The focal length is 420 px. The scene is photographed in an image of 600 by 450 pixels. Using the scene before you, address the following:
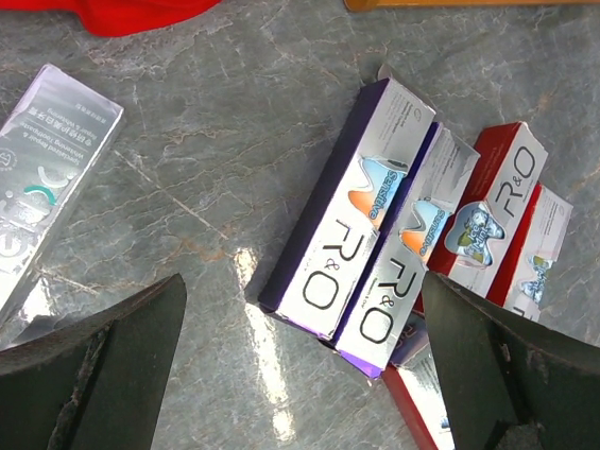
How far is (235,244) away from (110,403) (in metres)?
0.205

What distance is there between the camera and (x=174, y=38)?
0.280 meters

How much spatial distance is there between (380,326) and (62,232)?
0.219m

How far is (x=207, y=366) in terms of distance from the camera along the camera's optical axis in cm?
29.1

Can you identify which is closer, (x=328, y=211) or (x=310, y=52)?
(x=328, y=211)

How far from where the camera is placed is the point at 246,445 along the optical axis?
0.990ft

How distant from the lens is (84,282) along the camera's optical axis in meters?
0.261

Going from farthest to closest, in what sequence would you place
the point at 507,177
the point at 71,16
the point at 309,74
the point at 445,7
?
1. the point at 445,7
2. the point at 507,177
3. the point at 309,74
4. the point at 71,16

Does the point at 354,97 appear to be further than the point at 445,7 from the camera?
No

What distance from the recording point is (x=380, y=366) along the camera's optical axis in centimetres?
29.8

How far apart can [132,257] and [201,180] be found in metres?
0.068

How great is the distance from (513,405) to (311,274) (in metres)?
0.198

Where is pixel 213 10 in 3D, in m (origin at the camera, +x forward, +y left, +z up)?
(0.290, 0.060, 0.149)

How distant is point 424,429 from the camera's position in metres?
0.325

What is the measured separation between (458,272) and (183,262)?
20.8cm

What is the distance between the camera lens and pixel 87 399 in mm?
84

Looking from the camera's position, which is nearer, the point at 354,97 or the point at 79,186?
the point at 79,186

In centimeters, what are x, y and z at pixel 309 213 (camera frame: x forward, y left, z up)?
(30.3, -0.7, 0.8)

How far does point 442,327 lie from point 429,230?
0.641ft

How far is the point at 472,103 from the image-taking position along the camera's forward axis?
0.381 metres

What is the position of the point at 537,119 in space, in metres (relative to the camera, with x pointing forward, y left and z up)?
(0.415, -0.241, 0.107)

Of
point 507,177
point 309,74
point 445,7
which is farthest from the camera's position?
point 445,7

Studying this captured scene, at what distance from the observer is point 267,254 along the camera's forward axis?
0.307 metres
